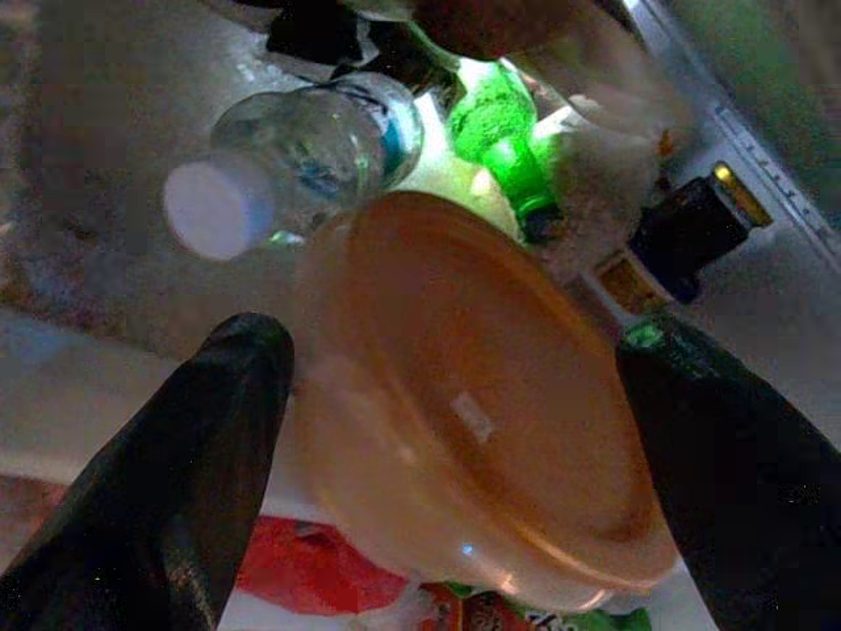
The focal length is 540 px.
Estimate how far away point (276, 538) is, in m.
0.335
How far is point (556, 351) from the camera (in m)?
0.201
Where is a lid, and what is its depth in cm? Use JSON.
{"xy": [482, 299], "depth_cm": 18.9}
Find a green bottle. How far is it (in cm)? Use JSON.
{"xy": [492, 124], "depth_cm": 35.3}
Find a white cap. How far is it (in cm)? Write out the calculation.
Pixel: (217, 196)
Edge pixels: (170, 227), (270, 185)
Size in the image = √((270 - 170)² + (227 - 185)²) = 108 px
Real size ≈ 3.3 cm
Depth = focal length · real size / size in the image = 540 · 3.3 / 108 = 16.5 cm
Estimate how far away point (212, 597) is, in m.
0.068
